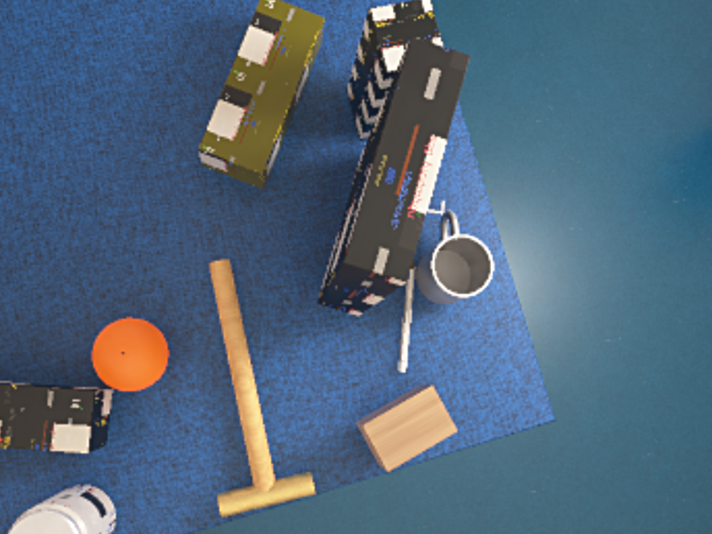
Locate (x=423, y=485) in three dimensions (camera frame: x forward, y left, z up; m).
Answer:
(1.530, -0.144, -0.466)

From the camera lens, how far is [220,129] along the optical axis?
0.835m

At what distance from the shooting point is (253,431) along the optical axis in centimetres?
83.0

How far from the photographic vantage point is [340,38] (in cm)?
94.3

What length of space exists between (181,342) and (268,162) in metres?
0.238

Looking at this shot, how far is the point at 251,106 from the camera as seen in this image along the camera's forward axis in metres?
0.844

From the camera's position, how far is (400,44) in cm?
72.7

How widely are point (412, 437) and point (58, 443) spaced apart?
0.379m

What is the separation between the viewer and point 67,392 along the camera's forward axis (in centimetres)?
75.1

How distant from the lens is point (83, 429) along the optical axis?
747 mm

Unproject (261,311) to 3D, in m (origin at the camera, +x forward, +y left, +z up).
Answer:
(0.877, 0.115, -0.054)

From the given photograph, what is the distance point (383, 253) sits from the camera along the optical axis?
0.580m

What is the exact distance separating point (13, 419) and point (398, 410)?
40.9 cm
